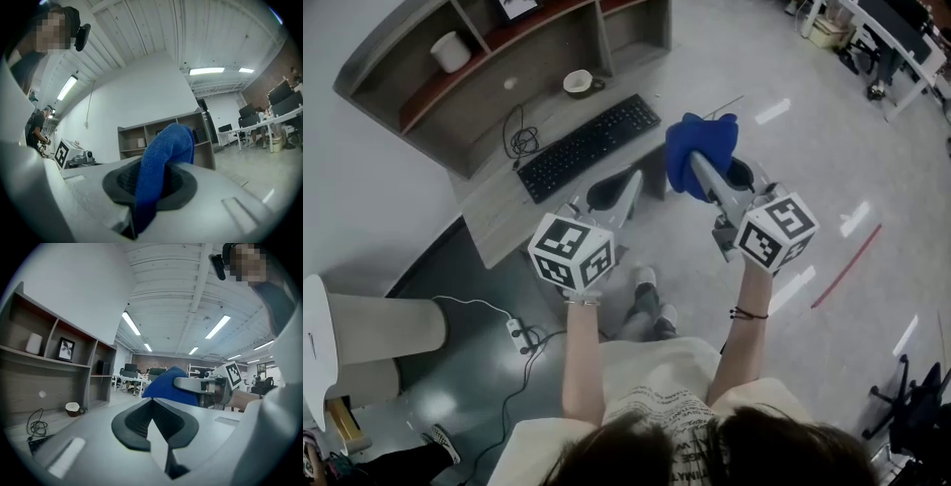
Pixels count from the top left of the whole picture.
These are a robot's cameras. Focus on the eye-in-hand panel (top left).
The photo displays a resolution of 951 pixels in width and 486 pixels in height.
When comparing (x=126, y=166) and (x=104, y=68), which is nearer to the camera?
(x=126, y=166)

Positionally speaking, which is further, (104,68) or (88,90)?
(88,90)

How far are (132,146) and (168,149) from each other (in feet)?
2.624

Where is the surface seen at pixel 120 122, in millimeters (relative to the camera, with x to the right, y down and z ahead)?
(-445, 10, 968)

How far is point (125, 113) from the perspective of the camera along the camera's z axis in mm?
988

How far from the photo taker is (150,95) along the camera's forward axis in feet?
3.147

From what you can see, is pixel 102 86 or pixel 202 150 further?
pixel 102 86

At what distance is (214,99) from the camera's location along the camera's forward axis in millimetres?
3214

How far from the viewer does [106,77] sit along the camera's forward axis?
1.452 meters

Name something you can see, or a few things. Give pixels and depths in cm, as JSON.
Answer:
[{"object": "cloth", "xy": [160, 161], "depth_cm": 7.5}]

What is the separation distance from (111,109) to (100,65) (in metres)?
1.352

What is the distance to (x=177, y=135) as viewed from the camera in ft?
0.309

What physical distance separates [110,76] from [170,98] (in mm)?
1542

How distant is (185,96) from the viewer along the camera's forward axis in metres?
0.834

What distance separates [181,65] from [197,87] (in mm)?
1389

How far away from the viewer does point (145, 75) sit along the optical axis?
1.100 m

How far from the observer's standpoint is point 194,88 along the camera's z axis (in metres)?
2.544

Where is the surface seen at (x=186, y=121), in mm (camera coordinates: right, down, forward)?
(378, 2, 733)
